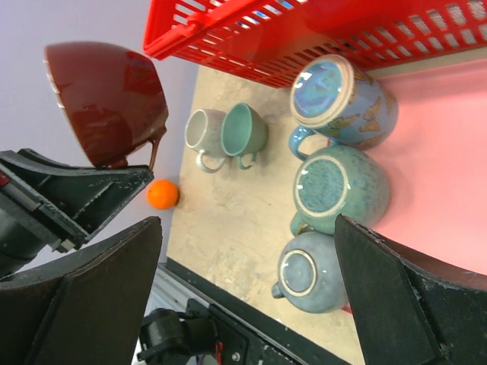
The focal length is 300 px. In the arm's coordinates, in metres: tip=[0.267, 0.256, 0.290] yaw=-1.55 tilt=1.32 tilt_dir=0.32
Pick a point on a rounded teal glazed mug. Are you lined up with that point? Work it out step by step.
Rounded teal glazed mug: pixel (338, 180)
Spot straight below the gripper: (442, 253)
Offset right in the picture ≈ -0.058 m
Offset up in the picture ≈ 0.076 m
Picture right, in the arm's axes = (cos(yaw), sin(yaw)) = (cos(-1.55), sin(-1.55)) = (0.021, -1.000)
Picture up, in the arm's axes = (-sin(yaw), cos(yaw)) = (1.000, 0.021)
Move = offset right × picture right + offset up × picture up = -0.058 × (0.021, -1.000) + 0.076 × (1.000, 0.021) = (0.075, 0.060) m
Goal = tip + move = (0.267, 0.256) + (0.075, 0.060) = (0.342, 0.316) m
Length of the move = √(0.075² + 0.060²) = 0.096 m
Lined up (within 0.02 m)? 0.096 ≥ 0.02, so no
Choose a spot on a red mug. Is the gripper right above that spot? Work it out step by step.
Red mug: pixel (107, 87)
Spot straight below the gripper: (442, 253)
Offset right in the picture ≈ -0.108 m
Offset up in the picture ≈ 0.115 m
Picture right, in the arm's axes = (cos(yaw), sin(yaw)) = (cos(-1.55), sin(-1.55)) = (0.021, -1.000)
Picture up, in the arm's axes = (-sin(yaw), cos(yaw)) = (1.000, 0.021)
Move = offset right × picture right + offset up × picture up = -0.108 × (0.021, -1.000) + 0.115 × (1.000, 0.021) = (0.113, 0.110) m
Goal = tip + move = (0.267, 0.256) + (0.113, 0.110) = (0.380, 0.366) m
Length of the move = √(0.113² + 0.110²) = 0.158 m
Lined up (within 0.02 m)? 0.158 ≥ 0.02, so no
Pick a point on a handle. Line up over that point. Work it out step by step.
Handle: pixel (203, 167)
Spot straight below the gripper: (442, 253)
Offset right in the picture ≈ -0.346 m
Offset up in the picture ≈ 0.177 m
Picture right, in the arm's axes = (cos(yaw), sin(yaw)) = (cos(-1.55), sin(-1.55)) = (0.021, -1.000)
Picture up, in the arm's axes = (-sin(yaw), cos(yaw)) = (1.000, 0.021)
Move = offset right × picture right + offset up × picture up = -0.346 × (0.021, -1.000) + 0.177 × (1.000, 0.021) = (0.170, 0.350) m
Goal = tip + move = (0.267, 0.256) + (0.170, 0.350) = (0.437, 0.606) m
Length of the move = √(0.170² + 0.350²) = 0.389 m
Lined up to begin with (within 0.02 m)? 0.389 ≥ 0.02, so no
